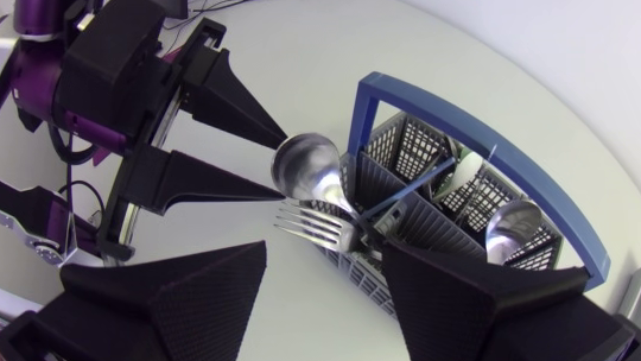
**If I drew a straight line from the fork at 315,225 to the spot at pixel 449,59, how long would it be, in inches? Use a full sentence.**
The straight-line distance between the fork at 315,225 and the spot at pixel 449,59 is 19.7 inches.

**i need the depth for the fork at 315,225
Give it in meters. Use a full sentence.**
From the lens, the fork at 315,225 is about 0.192 meters away.

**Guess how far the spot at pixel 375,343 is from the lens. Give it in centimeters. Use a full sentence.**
The z-distance from the camera to the spot at pixel 375,343 is 25.8 centimeters.

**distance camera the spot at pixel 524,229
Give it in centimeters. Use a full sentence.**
The spot at pixel 524,229 appears at a camera distance of 14.7 centimeters.

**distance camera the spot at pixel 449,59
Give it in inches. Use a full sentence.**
From the viewpoint of this photo, the spot at pixel 449,59 is 19.3 inches away.

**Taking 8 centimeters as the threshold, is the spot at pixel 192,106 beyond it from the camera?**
Yes.

